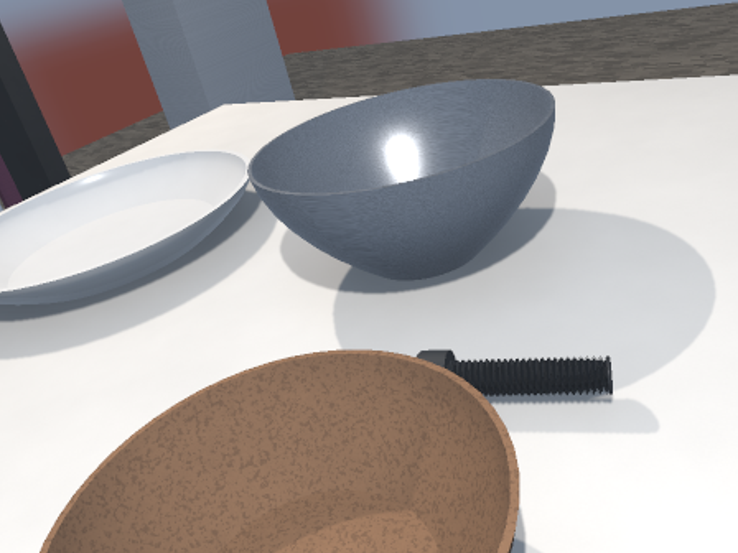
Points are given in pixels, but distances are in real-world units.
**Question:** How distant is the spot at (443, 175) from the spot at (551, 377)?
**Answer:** About 79mm

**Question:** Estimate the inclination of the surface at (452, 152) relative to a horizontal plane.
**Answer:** About 54 deg

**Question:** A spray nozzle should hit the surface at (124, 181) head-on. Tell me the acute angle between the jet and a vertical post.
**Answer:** About 43 deg

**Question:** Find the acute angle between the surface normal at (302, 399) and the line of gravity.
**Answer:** About 61 deg

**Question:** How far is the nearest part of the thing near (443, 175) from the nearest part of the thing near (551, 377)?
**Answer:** About 49mm

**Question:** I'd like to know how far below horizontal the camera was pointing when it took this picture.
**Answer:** About 27 deg

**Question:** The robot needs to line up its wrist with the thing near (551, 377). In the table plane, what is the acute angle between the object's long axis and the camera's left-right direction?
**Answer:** About 16 deg

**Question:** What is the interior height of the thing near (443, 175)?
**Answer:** About 57mm

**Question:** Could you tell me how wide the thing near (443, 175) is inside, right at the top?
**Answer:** About 132mm

